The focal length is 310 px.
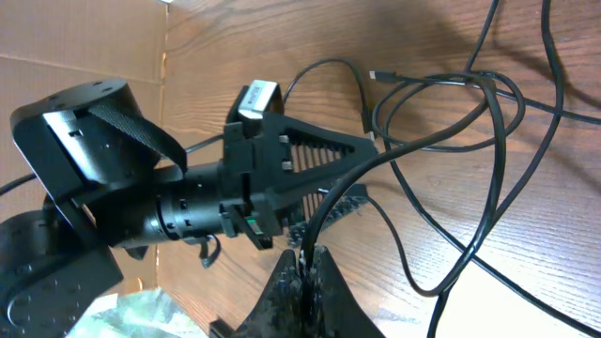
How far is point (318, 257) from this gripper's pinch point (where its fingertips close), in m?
0.016

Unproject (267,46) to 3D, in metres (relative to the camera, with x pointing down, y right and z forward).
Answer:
(-0.207, -0.052, 0.519)

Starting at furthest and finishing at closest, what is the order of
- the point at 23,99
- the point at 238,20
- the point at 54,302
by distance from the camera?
1. the point at 23,99
2. the point at 238,20
3. the point at 54,302

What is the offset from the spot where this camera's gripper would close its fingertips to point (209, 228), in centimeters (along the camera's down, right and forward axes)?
(0.8, -6.1, 11.9)

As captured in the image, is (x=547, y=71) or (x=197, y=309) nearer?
(x=547, y=71)

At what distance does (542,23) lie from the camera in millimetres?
252

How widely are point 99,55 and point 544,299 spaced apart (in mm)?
970

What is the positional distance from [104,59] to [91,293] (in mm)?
783

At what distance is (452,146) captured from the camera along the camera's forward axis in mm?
303

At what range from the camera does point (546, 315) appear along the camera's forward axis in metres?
0.251

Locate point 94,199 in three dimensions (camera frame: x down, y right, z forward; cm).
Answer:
(2.0, -13.1, 19.5)

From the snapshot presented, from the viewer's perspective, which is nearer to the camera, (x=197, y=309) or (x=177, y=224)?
(x=177, y=224)

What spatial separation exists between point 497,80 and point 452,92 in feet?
0.129

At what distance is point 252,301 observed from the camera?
547 mm

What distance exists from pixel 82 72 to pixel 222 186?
0.798m

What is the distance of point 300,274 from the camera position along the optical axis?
0.254 feet

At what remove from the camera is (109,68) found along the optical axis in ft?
2.600

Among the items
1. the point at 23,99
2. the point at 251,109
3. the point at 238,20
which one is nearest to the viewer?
the point at 251,109

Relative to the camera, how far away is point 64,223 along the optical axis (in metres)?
0.199

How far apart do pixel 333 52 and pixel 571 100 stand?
26.3 cm

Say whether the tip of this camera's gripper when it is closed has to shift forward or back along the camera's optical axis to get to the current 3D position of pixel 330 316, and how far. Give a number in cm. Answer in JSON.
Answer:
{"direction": "back", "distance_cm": 3.7}

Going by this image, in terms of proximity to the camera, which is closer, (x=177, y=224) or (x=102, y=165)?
(x=102, y=165)

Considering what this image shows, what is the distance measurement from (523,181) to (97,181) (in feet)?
1.079

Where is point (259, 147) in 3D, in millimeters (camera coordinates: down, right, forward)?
(-13, -24, 196)

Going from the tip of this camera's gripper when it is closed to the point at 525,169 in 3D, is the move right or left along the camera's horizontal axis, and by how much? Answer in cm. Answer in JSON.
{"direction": "right", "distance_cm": 19.7}

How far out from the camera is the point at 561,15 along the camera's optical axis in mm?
244

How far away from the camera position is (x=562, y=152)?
0.243 m
